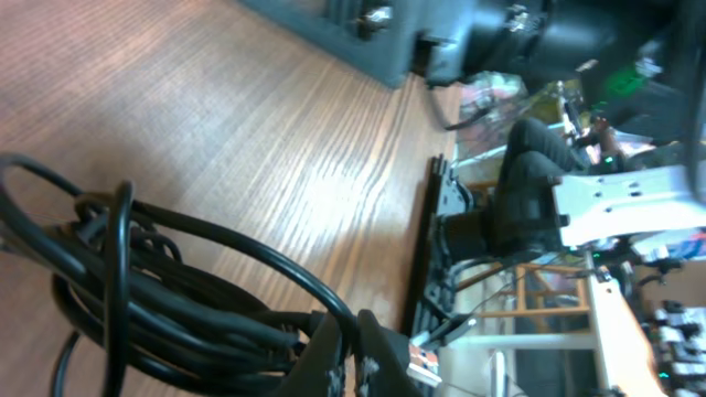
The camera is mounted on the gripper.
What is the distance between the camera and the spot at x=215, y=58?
About 0.300 meters
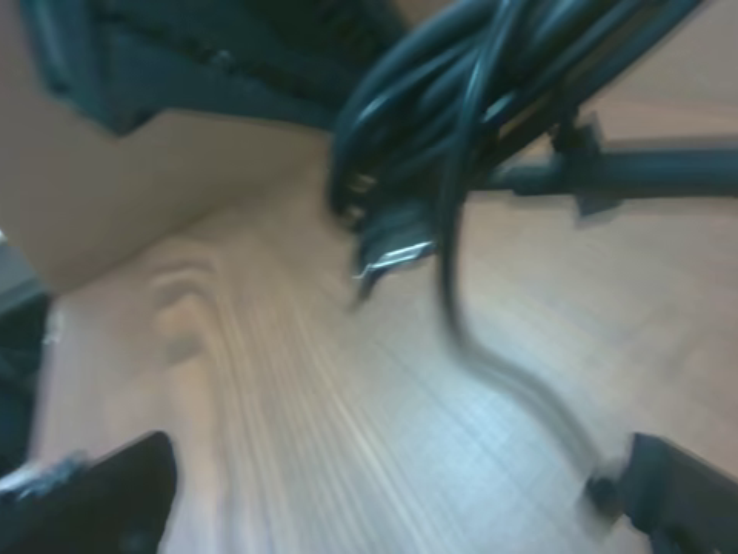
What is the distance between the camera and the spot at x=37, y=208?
About 0.714 meters
